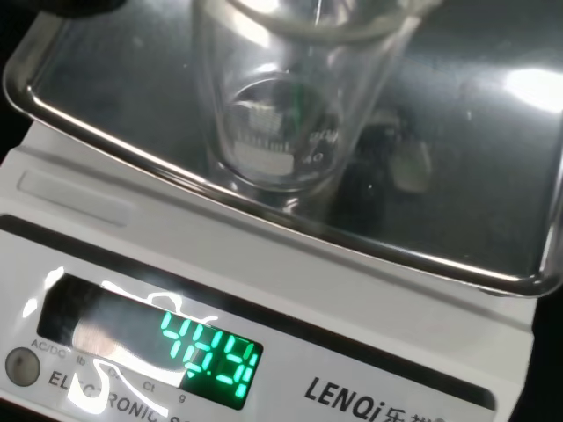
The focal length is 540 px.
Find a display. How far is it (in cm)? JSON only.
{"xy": [182, 352], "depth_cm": 18.7}
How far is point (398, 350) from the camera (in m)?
0.18
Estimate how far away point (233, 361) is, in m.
0.19
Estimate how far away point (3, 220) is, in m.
0.18
